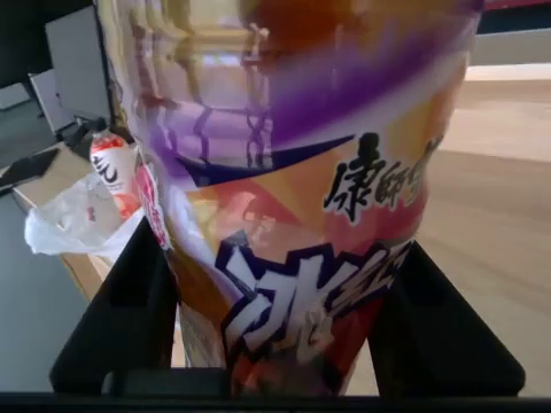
1. Which has the larger depth value, the point at (118, 355) or the point at (466, 191)?
The point at (466, 191) is the more distant one.
2. what's the real distance the point at (513, 164) to the point at (482, 185)
Straight line: 7 cm.
3. Which sits in front relative to the camera, the point at (536, 55) or the point at (113, 166)?
The point at (536, 55) sits closer.
4. which one is more distant the point at (208, 316) or the point at (482, 185)
Probably the point at (482, 185).
5. In this picture, how far from the camera is the point at (513, 164)?
It's roughly 57 cm from the lens.
